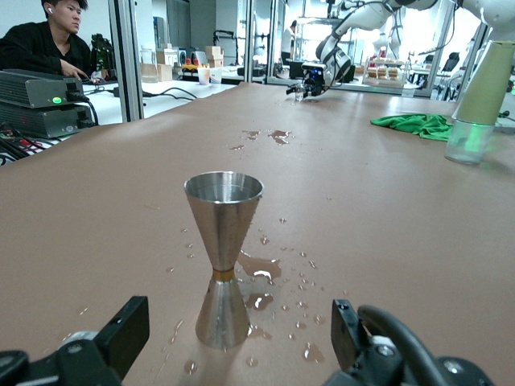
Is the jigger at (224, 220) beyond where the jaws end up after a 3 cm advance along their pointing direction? No.
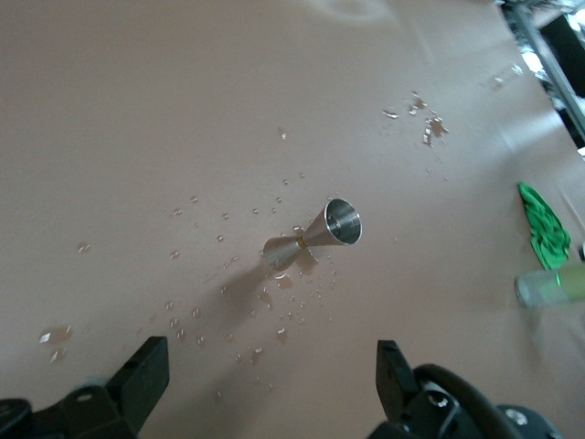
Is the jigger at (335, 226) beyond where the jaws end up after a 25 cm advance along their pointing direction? No.
